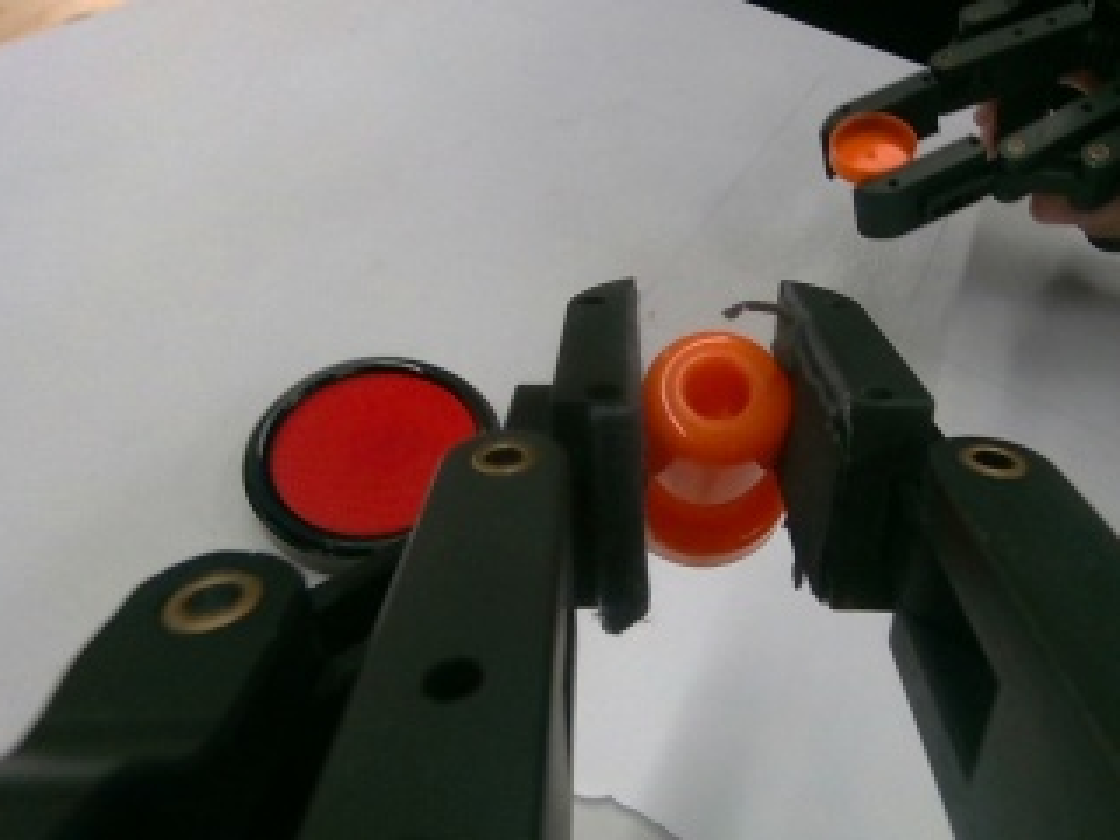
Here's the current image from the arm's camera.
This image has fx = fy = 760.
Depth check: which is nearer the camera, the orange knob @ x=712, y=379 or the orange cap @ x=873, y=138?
The orange knob

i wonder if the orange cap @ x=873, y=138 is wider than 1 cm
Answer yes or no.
Yes

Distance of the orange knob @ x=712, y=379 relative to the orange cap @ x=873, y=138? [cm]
Approximately 18.1 cm

